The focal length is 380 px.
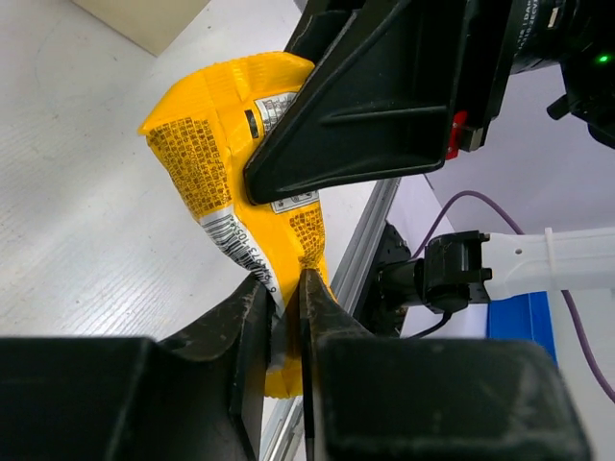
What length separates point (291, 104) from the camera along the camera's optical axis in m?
0.12

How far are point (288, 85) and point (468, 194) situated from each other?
0.66 meters

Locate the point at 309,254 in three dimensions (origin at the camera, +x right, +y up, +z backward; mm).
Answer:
(3, -7, -137)

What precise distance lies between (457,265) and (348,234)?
0.14 m

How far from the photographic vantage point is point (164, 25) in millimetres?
306

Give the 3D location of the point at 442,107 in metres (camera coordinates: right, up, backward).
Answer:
(0.051, 0.046, -0.134)

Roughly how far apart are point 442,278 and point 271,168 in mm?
357

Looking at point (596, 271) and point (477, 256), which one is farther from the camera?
point (477, 256)

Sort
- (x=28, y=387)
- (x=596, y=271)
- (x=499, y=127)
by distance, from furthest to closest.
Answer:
(x=499, y=127) → (x=596, y=271) → (x=28, y=387)

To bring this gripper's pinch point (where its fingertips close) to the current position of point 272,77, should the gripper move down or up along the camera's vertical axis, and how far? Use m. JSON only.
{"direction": "up", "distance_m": 0.069}

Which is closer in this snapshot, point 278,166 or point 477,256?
point 278,166

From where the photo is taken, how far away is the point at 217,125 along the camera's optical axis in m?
0.12

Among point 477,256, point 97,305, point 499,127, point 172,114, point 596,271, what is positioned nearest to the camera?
point 172,114

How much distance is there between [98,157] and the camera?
0.28m

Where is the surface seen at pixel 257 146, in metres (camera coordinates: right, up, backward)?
(-0.014, 0.029, -0.126)

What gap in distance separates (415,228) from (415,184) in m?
0.09

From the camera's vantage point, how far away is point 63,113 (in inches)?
10.62

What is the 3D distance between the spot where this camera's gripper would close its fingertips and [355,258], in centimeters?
35.8

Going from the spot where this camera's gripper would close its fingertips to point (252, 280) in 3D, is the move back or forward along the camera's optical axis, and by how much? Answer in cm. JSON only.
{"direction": "back", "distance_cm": 2.5}

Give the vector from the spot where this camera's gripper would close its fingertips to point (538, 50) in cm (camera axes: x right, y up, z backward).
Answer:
(11.2, 9.9, -1.8)

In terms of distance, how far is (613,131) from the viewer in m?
0.19

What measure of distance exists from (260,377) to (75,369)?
8.1 centimetres

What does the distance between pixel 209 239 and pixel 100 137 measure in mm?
118

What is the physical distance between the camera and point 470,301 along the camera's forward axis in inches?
17.09

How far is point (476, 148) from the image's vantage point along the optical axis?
0.501 feet

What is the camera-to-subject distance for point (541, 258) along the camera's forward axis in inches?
15.24

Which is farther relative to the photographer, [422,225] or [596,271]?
[422,225]
